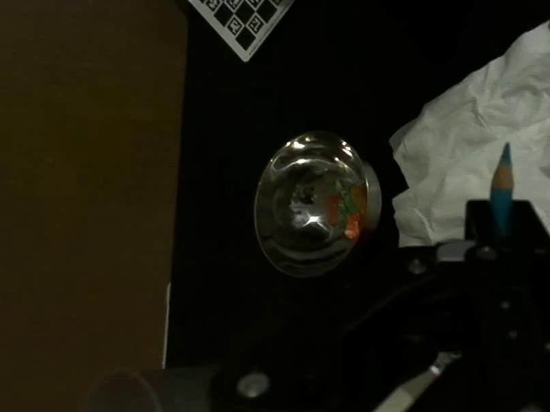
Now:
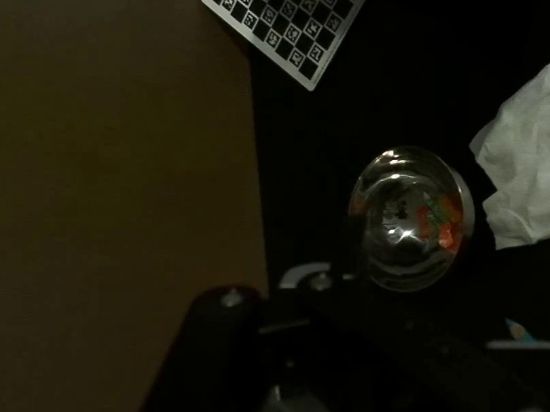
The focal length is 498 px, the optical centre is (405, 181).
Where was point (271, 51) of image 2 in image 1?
[209, 15]
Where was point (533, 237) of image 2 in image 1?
[432, 239]
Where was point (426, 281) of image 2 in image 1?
[322, 269]
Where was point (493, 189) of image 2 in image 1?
[406, 186]
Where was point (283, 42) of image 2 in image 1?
[223, 7]
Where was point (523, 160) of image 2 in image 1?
[436, 162]
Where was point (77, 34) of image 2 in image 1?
out of view
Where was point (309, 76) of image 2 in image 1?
[245, 46]
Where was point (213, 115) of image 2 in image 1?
[139, 71]
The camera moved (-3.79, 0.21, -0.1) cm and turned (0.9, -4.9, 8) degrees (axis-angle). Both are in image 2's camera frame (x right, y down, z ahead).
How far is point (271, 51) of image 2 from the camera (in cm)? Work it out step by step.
Match in image 1: (209, 15)
Lens distortion: small
Without the rotation = (209, 15) rotated by (-0.9, 4.9, -8) degrees = (238, 53)
Parallax in x = 238 - 271 = -33 px
Pixels from centre = 238 - 405 = -167 px
Depth = (focal length * move right - pixels from centre * move ahead) / parallax = (498 * (-3.79) - (-167) * (-0.1)) / (-33) = (-1887.42 - 16.7) / (-33) = -1904.12 / (-33) = 57.7 cm
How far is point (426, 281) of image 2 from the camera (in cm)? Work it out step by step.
Match in image 1: (322, 269)
Lens distortion: small
Without the rotation = (322, 269) rotated by (-0.9, 4.9, -8) degrees = (378, 284)
Parallax in x = 378 - 426 = -48 px
Pixels from centre = 378 - 405 = -27 px
Depth = (focal length * move right - pixels from centre * move ahead) / parallax = (498 * (-3.79) - (-27) * (-0.1)) / (-48) = (-1887.42 - 2.7) / (-48) = -1890.12 / (-48) = 39.4 cm
